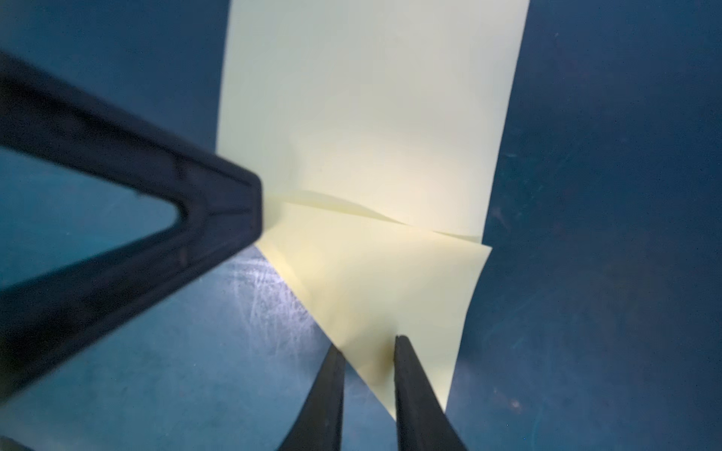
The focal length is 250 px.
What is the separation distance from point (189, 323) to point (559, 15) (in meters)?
0.21

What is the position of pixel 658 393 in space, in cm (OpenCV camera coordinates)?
(13.1, 7.7, 11.2)

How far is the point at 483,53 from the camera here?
9.9cm

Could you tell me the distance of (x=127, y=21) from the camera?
10.6cm

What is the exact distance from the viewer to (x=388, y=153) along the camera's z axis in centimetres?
9.8

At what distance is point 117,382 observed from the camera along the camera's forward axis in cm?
12.6

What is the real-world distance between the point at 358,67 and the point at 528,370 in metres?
0.14

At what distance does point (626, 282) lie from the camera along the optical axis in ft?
0.36

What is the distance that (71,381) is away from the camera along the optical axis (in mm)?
127

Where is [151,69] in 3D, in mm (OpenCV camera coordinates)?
(-89, -55, 106)

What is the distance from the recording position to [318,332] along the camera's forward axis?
0.12 metres

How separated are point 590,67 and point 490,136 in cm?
5.1

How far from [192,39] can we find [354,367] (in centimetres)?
14.6

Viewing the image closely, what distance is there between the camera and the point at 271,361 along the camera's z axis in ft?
0.40

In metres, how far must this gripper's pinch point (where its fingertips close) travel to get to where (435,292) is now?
0.04

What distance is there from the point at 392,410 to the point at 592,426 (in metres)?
0.12

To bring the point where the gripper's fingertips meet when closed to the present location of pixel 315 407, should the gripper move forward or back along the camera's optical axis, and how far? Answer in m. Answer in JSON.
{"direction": "back", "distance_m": 0.029}

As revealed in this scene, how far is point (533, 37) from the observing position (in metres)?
0.10

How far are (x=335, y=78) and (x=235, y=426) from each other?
0.16 m

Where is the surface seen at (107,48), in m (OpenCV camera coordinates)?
(-0.109, -0.065, 0.108)

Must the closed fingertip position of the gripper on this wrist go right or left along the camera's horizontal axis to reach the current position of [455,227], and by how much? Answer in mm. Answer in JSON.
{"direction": "right", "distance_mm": 39}

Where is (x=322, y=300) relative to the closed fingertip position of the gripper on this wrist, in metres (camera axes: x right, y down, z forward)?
(-0.017, -0.013, 0.017)
